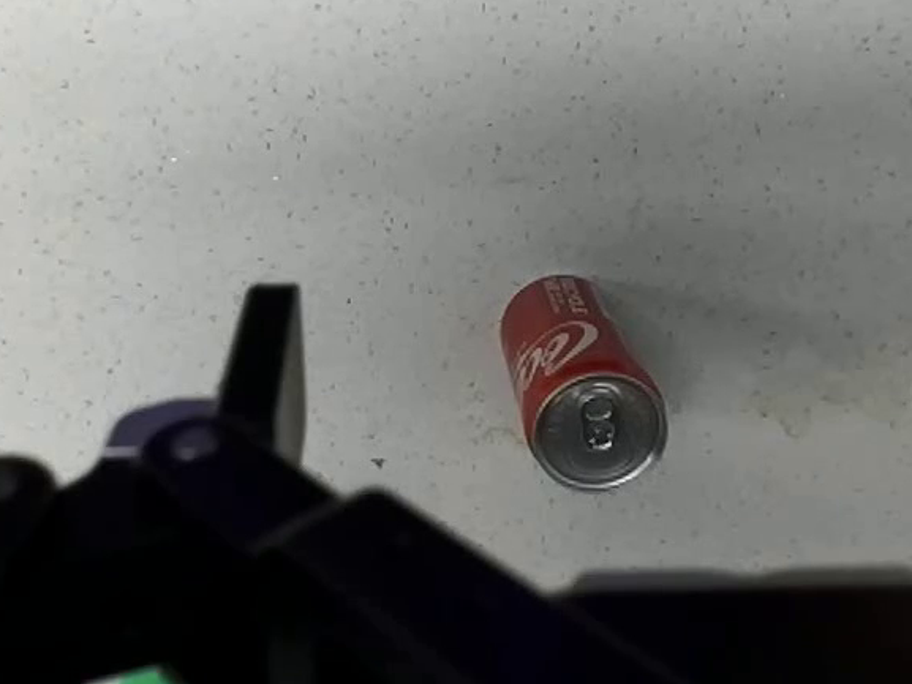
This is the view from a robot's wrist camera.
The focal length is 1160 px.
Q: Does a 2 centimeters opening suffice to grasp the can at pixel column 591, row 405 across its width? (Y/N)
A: N.
